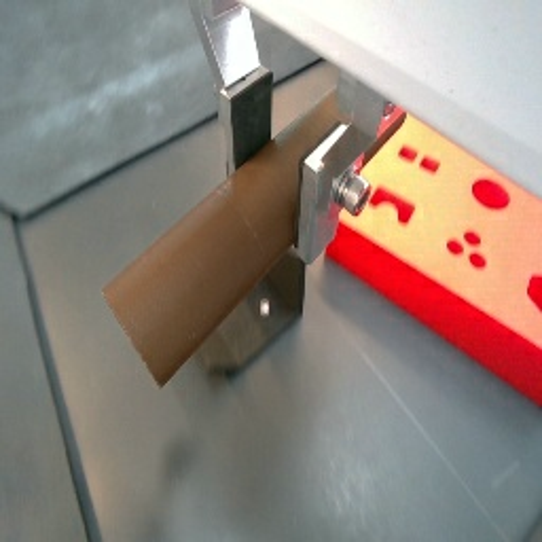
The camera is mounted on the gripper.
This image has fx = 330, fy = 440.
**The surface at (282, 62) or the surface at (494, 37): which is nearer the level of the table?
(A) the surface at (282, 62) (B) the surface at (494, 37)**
(A) the surface at (282, 62)

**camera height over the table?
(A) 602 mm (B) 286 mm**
(B) 286 mm

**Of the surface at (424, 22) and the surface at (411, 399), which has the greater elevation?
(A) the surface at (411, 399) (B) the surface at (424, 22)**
(B) the surface at (424, 22)

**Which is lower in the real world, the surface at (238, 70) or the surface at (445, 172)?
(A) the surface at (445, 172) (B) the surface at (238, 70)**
(A) the surface at (445, 172)

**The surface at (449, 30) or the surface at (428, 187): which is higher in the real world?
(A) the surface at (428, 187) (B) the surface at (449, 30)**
(B) the surface at (449, 30)

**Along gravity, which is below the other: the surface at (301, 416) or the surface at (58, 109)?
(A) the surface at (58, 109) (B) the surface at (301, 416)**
(B) the surface at (301, 416)

